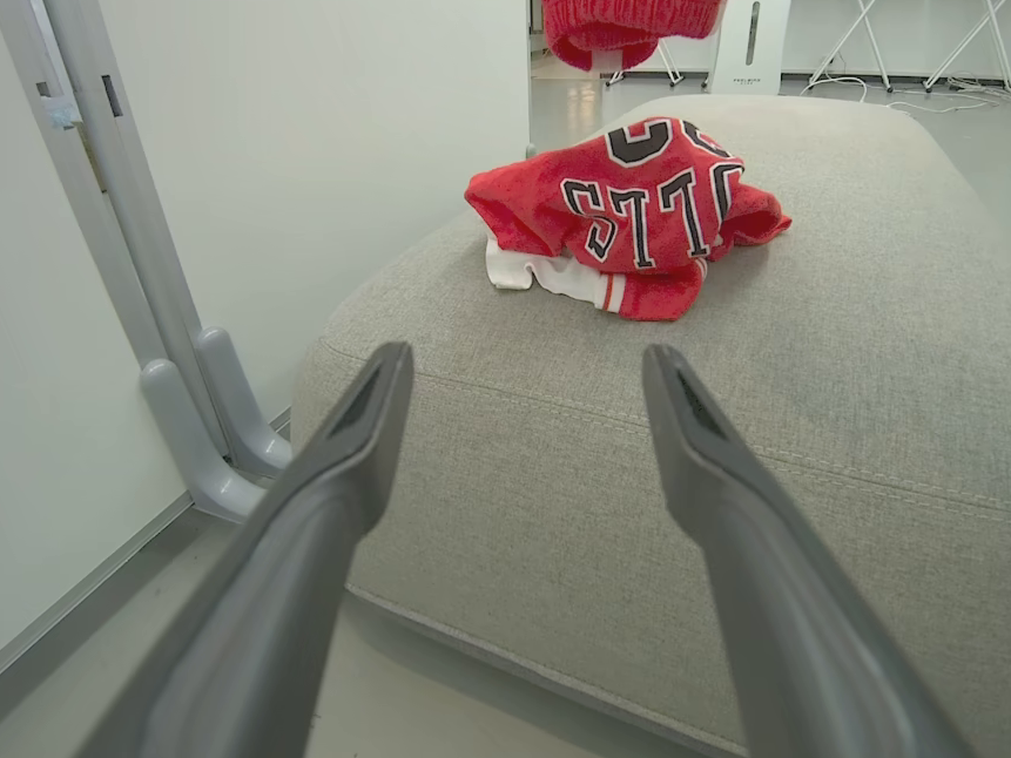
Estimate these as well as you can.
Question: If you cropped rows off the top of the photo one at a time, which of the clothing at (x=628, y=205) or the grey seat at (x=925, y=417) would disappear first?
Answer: The clothing.

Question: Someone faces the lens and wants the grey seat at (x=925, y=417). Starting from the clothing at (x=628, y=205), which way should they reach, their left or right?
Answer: Left.

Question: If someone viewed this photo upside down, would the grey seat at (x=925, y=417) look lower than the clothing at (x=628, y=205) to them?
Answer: No.

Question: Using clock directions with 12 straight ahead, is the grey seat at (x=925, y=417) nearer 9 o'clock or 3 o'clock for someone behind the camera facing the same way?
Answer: 3 o'clock.

